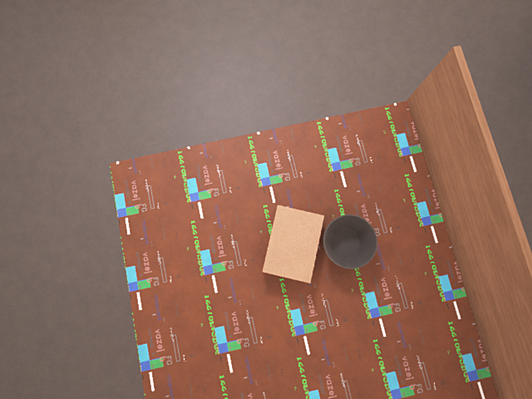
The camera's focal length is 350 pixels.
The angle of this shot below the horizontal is 80°.
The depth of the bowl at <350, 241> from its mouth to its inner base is 2.8 inches.
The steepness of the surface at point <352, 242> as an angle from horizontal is 0°.
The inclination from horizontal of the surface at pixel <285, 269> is 0°.
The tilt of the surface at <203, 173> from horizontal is 0°.
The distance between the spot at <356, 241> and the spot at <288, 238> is 9.0 inches.
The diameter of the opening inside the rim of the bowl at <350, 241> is 6.1 inches.
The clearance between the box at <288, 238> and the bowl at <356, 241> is 0.4 inches.
